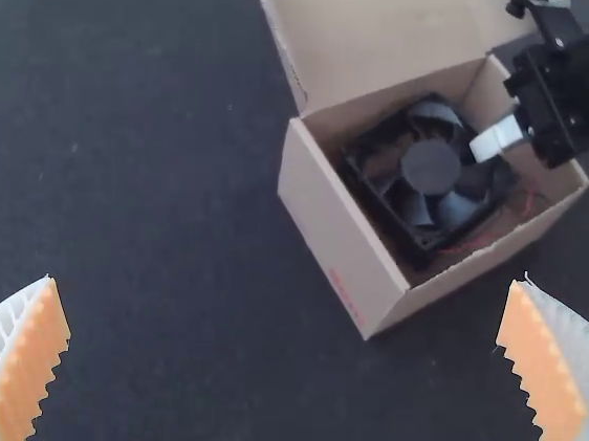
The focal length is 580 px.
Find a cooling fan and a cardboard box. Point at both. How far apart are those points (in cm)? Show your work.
Cooling fan: pixel (430, 166), depth ≈ 36.8 cm
Cardboard box: pixel (330, 215), depth ≈ 35.1 cm
Difference across the image ≈ 7.4 cm
Depth difference = 36.8 - 35.1 = 1.7 cm
Straight-line distance = sqrt(difference across the image^2 + depth difference^2) = sqrt(7.4^2 + 1.7^2) = 7.6 cm
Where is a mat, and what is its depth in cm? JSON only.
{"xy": [115, 148], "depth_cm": 42.7}
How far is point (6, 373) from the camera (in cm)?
9.2
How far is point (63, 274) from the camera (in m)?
0.371
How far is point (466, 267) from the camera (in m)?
0.336
